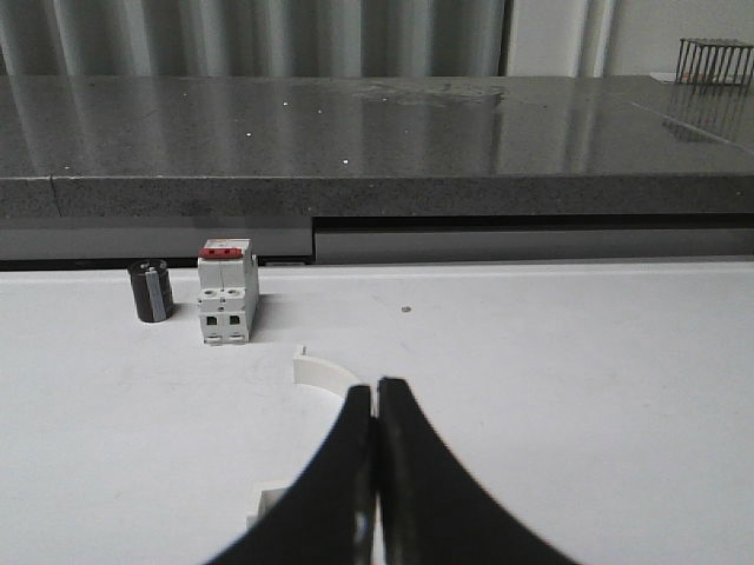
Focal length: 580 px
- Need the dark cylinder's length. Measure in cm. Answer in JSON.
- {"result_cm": 5.1}
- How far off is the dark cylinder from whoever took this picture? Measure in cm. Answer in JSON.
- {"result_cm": 46.9}
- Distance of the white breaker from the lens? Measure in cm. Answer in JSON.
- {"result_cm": 43.6}
